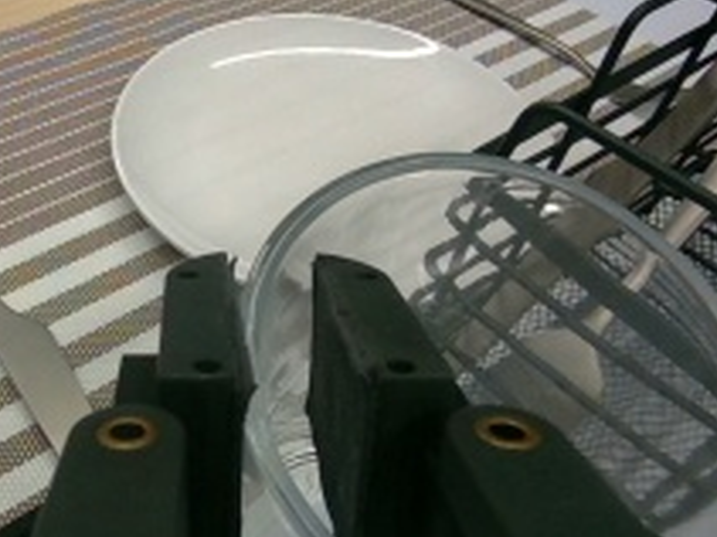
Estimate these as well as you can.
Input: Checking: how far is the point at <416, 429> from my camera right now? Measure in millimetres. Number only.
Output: 80
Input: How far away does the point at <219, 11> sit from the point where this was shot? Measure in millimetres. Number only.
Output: 425
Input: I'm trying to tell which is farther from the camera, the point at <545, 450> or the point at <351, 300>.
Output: point at <351, 300>
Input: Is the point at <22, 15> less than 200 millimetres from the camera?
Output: No
